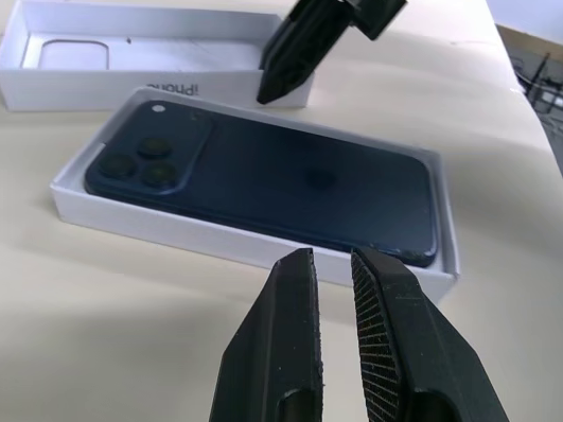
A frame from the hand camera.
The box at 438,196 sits 21 cm from the camera.
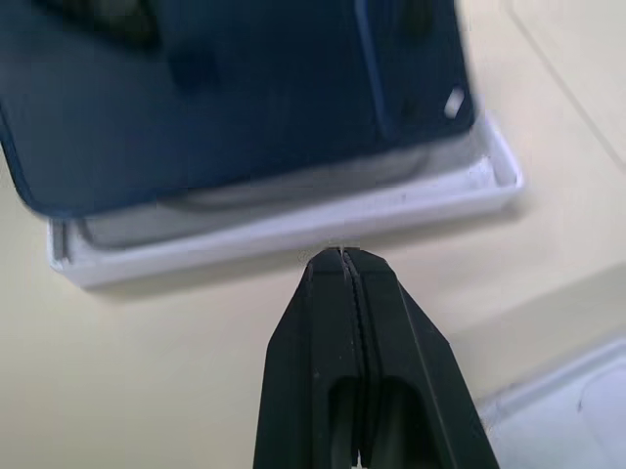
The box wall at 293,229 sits 16 cm from the camera.
